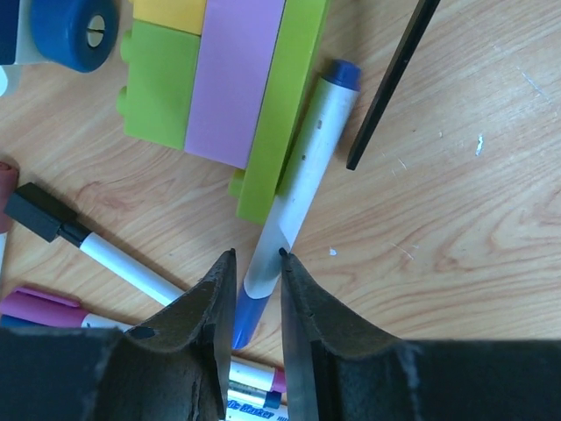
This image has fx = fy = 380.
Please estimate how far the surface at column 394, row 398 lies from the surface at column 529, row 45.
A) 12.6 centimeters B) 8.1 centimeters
A)
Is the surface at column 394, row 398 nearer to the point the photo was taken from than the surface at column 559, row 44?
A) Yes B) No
A)
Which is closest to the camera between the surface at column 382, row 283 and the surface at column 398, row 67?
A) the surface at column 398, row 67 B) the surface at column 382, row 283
A)
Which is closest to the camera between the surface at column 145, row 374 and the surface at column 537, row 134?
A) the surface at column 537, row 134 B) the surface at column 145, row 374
B)
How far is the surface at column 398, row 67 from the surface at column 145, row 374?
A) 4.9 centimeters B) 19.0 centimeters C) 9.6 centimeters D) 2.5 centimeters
C)
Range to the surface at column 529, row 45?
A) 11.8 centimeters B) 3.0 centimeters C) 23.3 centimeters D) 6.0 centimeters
A)
